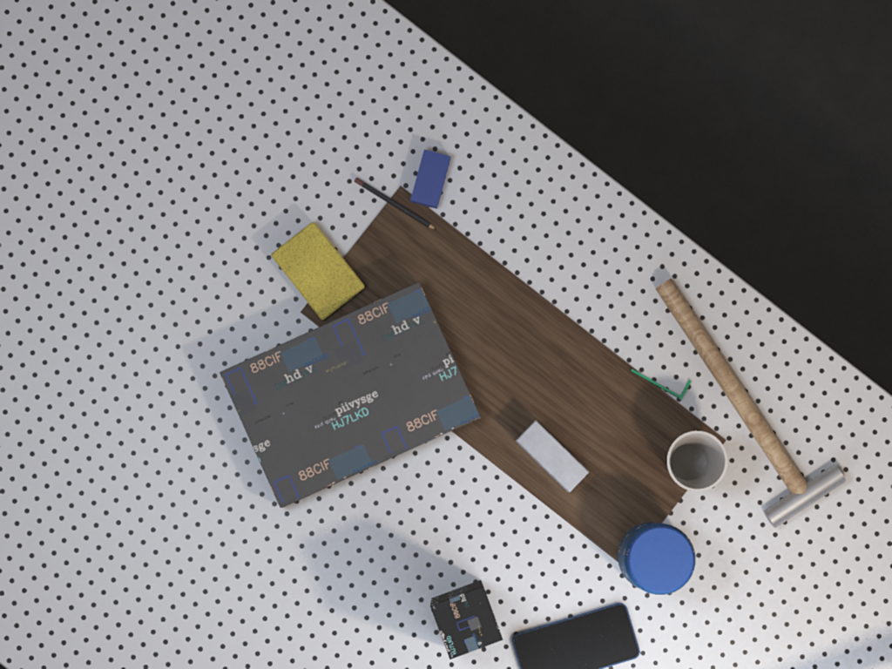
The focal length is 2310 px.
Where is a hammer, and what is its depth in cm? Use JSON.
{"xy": [751, 416], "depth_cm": 297.7}
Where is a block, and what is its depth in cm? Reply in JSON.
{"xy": [551, 456], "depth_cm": 294.3}
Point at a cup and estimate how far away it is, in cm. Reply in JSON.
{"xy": [697, 461], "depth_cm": 299.3}
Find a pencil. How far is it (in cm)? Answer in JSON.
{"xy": [394, 203], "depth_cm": 301.3}
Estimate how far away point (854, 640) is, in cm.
298.3
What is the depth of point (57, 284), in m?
3.02
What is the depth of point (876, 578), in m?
2.99
